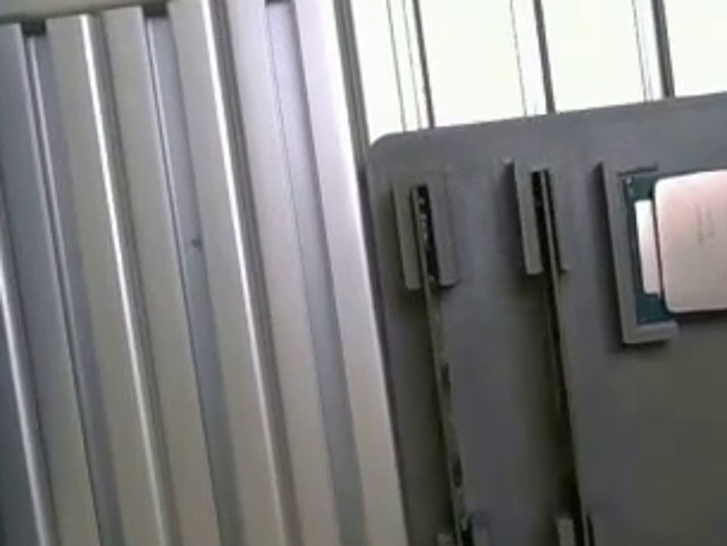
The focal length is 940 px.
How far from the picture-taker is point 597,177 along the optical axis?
0.973ft

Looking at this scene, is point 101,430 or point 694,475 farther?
point 101,430

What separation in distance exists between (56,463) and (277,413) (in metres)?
0.07

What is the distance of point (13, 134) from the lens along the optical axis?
12.56 inches

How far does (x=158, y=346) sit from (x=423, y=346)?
8.7cm

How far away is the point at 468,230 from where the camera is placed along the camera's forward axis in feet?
0.99

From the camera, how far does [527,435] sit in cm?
29.8

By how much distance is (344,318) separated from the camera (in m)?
0.31

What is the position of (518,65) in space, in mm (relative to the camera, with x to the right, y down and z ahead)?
(51, -68, 307)

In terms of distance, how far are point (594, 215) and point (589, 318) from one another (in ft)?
0.11

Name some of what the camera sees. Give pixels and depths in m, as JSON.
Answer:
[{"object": "slatted table", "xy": [232, 211], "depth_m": 0.314}, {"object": "thin dark strip", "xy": [446, 423], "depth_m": 0.297}, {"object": "grey holder plate", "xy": [709, 449], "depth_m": 0.293}, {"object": "silver processor", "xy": [723, 242], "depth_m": 0.279}]

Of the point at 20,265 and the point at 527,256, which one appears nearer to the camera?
the point at 527,256

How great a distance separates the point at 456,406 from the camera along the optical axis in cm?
30.1

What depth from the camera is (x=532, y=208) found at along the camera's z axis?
276 mm

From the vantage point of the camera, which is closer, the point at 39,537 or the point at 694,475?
the point at 694,475

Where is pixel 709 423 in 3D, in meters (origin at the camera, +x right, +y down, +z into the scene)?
(0.112, 0.049, 0.293)

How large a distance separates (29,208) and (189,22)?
80 mm

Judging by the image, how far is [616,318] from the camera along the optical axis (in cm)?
29.6
